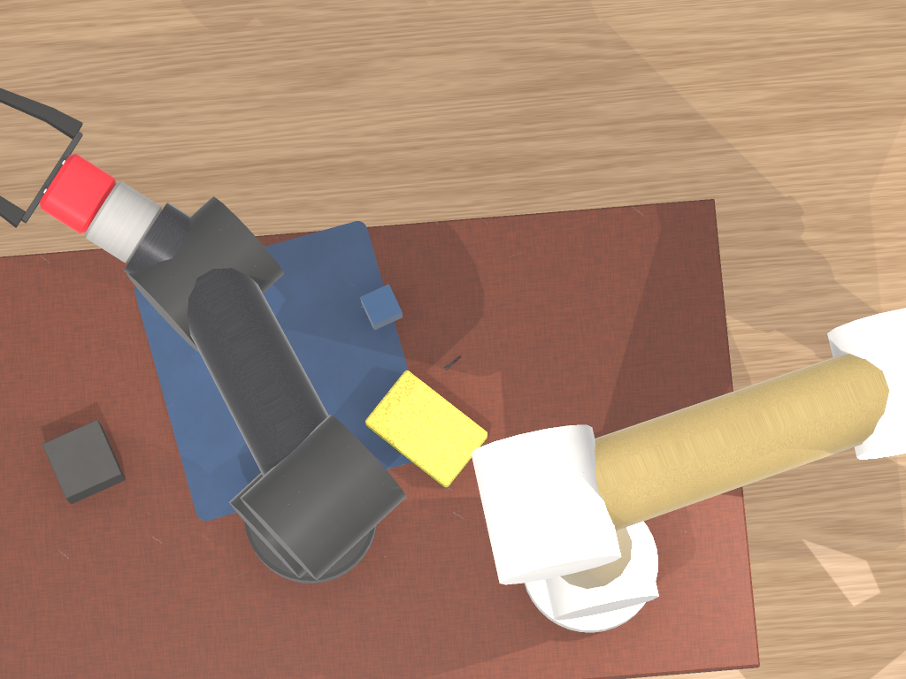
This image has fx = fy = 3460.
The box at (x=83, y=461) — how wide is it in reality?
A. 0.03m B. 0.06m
B.
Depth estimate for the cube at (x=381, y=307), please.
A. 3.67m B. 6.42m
A.
